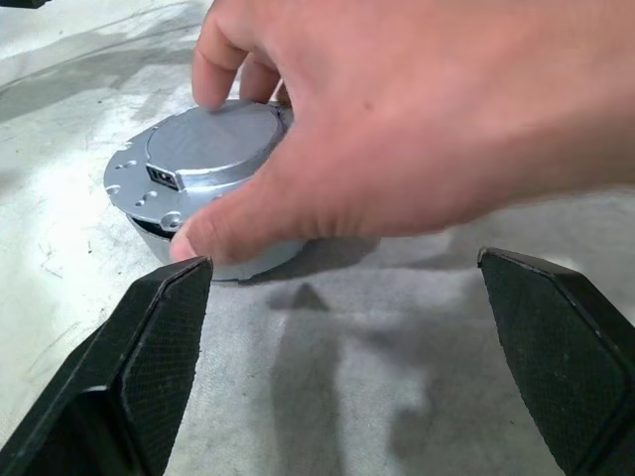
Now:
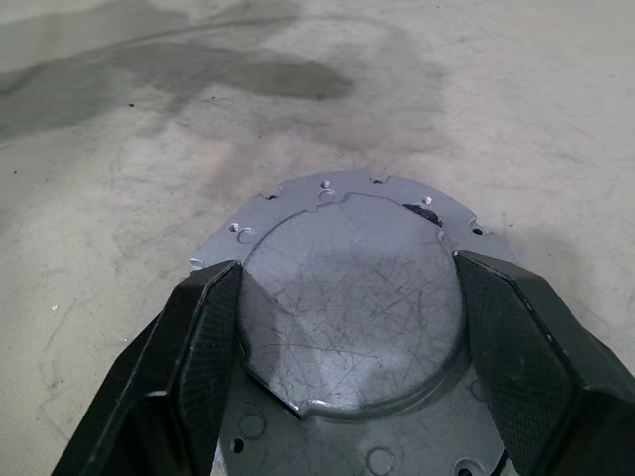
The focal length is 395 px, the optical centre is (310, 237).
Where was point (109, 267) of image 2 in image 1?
[85, 191]
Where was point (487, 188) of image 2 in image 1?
hidden
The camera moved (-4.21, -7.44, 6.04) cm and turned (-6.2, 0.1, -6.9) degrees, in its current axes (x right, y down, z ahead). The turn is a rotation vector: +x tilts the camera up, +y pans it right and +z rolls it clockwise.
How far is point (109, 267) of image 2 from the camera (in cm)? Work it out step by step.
Same point in image 1: (85, 191)
Lens distortion: small
Without the rotation = (85, 191) rotated by (6.2, -0.1, 6.9) degrees = (89, 119)
Parallax in y = 119 - 267 = -148 px
Pixels from centre = 119 - 237 = -118 px
Depth = (focal length * move down - pixels from centre * move ahead) / parallax = (395 * (-7.44) - (-118) * 6.04) / (-148) = (-2938.8 - (-712.72)) / (-148) = -2226.08 / (-148) = 15.0 cm
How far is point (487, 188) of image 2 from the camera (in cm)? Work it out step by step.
Same point in image 1: hidden, so can't triangulate
Depth by eye: about 15.7 cm
